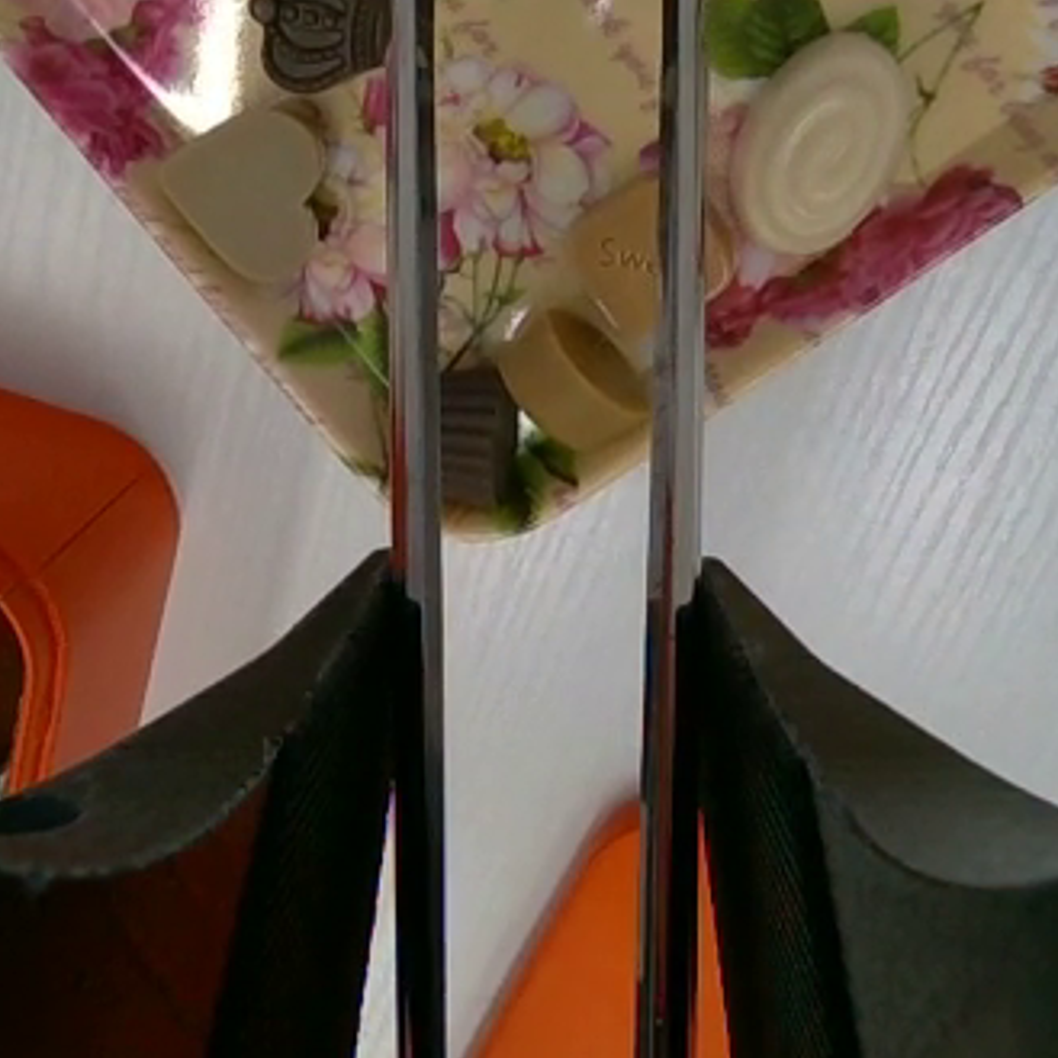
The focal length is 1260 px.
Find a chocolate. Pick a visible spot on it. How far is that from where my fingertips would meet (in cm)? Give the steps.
Where the fingertips would meet: pixel (544, 579), depth ≈ 14.9 cm
Chocolate: pixel (821, 159), depth ≈ 20.5 cm
Ahead = object depth − fingertip depth = 20.5 − 14.9 = 5.6 cm
Right of the fingertips ≈ 4.4 cm
Down from the fingertips ≈ -6.2 cm
Total distance = √(ahead² + right² + down²) = √(5.6² + 4.4² + (-6.2)²) = 9.4 cm
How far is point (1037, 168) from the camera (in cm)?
20.5
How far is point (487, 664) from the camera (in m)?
0.260
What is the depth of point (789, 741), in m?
0.088
